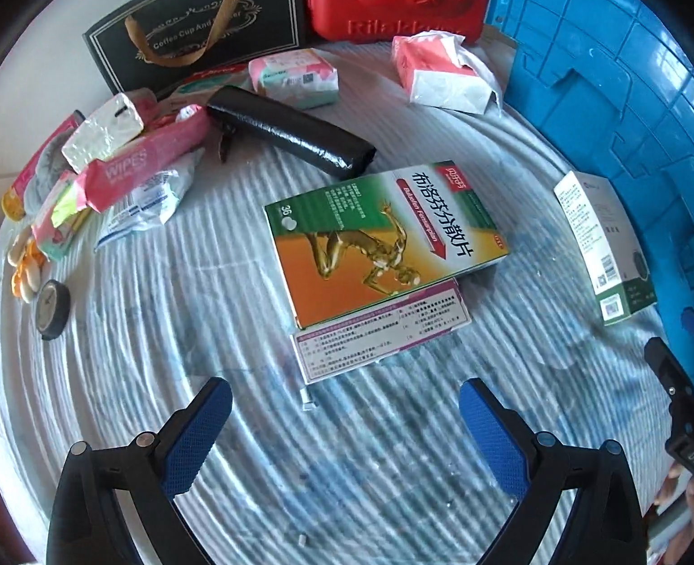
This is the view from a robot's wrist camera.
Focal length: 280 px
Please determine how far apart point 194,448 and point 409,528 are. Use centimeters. about 14.3 centimeters
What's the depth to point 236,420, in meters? about 0.144 meters
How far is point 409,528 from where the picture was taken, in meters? about 0.120 meters
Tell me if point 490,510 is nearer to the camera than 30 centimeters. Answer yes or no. yes
